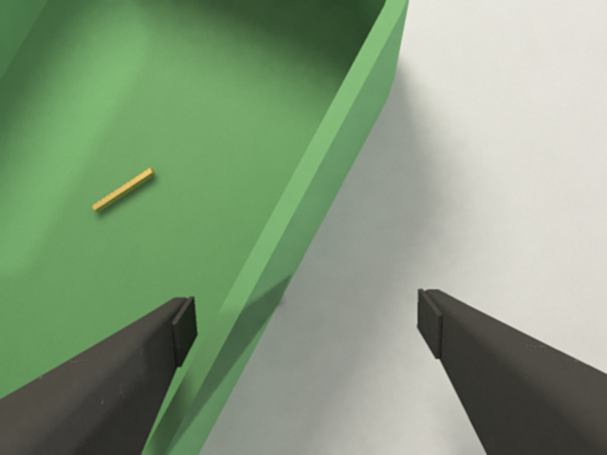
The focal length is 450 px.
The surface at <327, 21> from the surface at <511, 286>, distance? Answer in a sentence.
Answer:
That's roughly 13.8 cm.
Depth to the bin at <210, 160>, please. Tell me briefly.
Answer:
Estimated at 19.9 cm.
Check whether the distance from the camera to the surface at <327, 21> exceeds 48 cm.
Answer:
nope
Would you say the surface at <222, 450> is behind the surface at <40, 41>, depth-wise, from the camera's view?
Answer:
nope
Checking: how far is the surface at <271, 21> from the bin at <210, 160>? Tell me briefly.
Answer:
6.9 cm or so.
